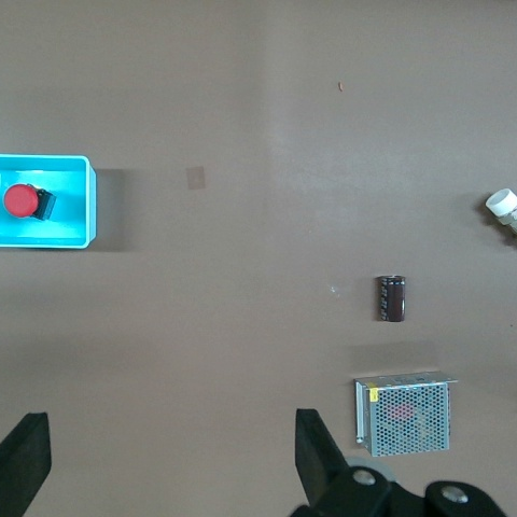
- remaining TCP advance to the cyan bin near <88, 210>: 34.0 centimetres
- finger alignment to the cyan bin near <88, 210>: 12.4 centimetres to the left; 9.5 centimetres up
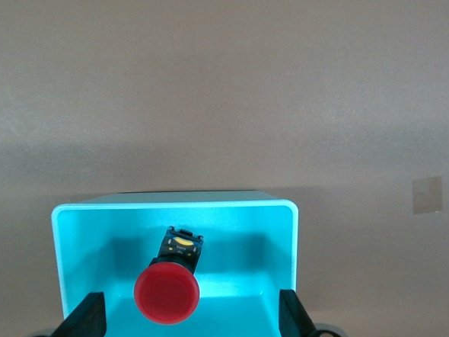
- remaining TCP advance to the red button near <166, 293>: 0.5 centimetres
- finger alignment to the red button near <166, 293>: 1.6 centimetres to the left; 0.0 centimetres up
